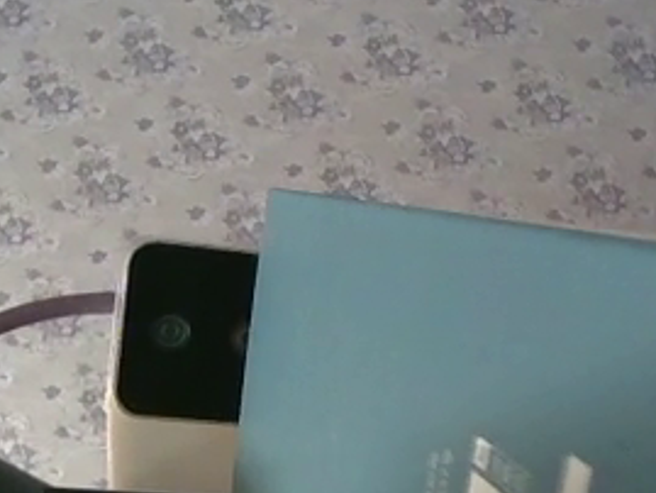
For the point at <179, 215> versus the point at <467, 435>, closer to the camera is the point at <467, 435>.
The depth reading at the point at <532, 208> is 787 mm.
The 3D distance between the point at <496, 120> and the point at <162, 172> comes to 278 mm.
